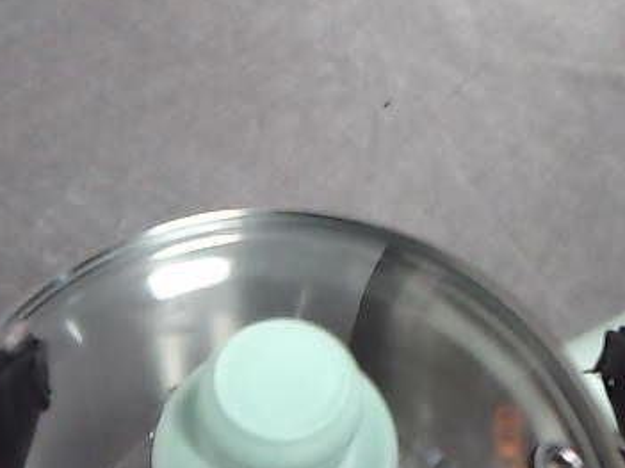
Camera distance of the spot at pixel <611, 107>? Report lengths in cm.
~50.7 cm
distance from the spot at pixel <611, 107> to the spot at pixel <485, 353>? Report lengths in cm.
~35.0 cm
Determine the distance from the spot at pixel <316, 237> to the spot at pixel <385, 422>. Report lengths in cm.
~7.0 cm
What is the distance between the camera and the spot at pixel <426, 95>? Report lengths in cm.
~50.6 cm
